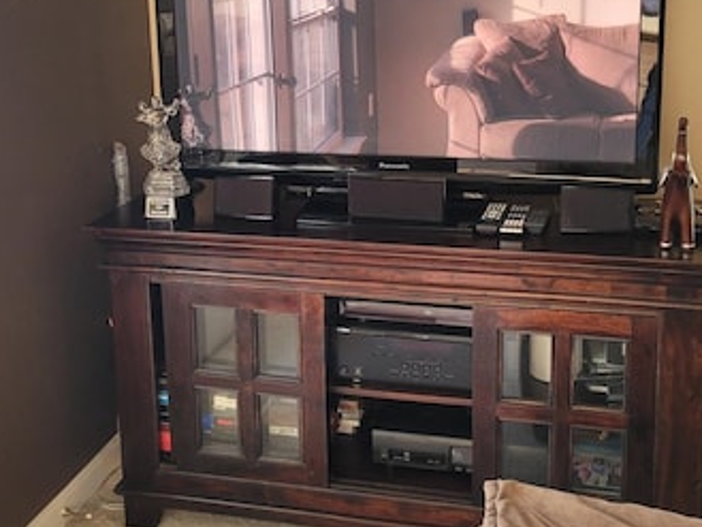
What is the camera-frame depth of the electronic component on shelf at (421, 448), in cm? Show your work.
Opposite edges: (370, 446), (472, 457)
Physical size parallel to the image plane ≈ 24.4 cm
Size in the image = √((472 - 370)² + (457 - 446)²) = 103 px
Focal length ≈ 1010 px
Distance = focal length × physical size / size in the image = 1010 × 24.4 / 103 = 239.3 cm
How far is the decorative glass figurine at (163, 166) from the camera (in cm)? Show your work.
Opposite edges: (157, 95), (168, 222)
Physical size parallel to the image plane ≈ 31.9 cm
Size in the image = √((168 - 157)² + (222 - 95)²) = 127 px
Distance = focal length × physical size / size in the image = 1010 × 31.9 / 127 = 253.7 cm
